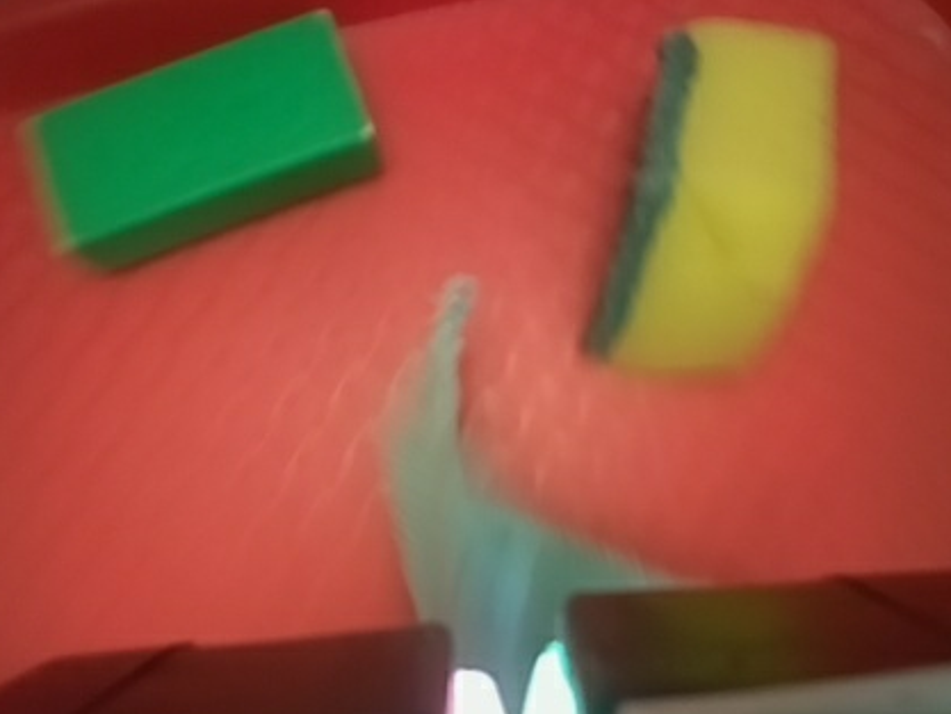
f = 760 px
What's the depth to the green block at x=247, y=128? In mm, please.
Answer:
132 mm
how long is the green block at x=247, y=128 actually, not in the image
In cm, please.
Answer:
5.8 cm
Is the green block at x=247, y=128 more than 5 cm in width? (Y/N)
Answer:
N
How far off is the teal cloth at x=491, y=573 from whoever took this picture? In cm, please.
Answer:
13.7 cm
